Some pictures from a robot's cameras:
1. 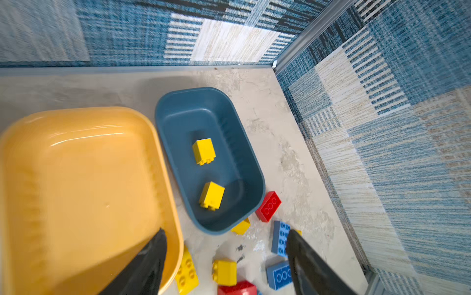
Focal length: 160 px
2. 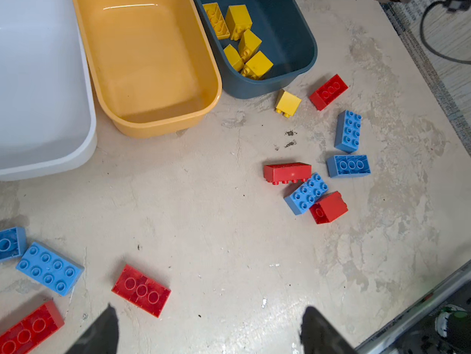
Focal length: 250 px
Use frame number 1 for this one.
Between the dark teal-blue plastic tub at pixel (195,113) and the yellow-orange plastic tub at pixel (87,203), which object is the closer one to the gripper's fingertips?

The yellow-orange plastic tub

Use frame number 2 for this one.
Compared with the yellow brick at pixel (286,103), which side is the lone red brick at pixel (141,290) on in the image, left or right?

Left

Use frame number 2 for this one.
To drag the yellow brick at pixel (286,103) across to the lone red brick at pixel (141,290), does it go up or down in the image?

Down

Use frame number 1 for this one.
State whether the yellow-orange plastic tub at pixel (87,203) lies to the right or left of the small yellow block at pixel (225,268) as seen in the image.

Left

